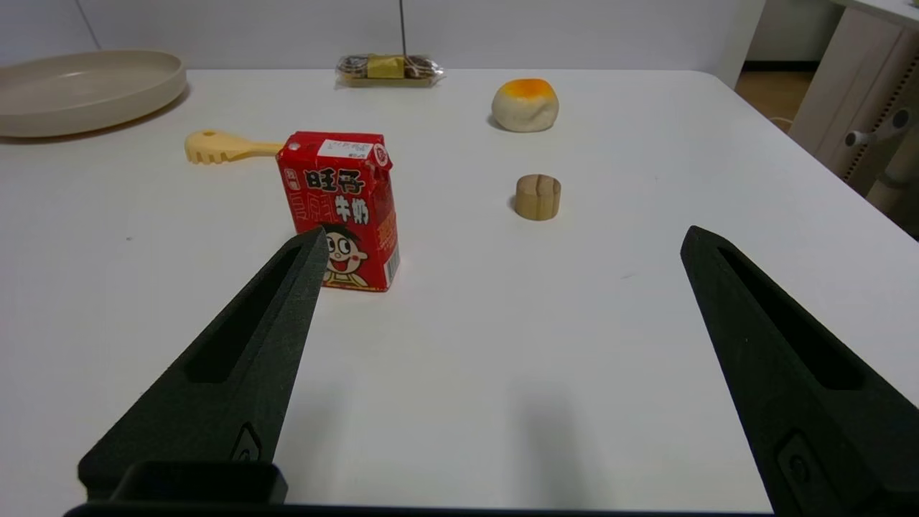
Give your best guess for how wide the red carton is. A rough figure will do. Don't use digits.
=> Fifty-four millimetres
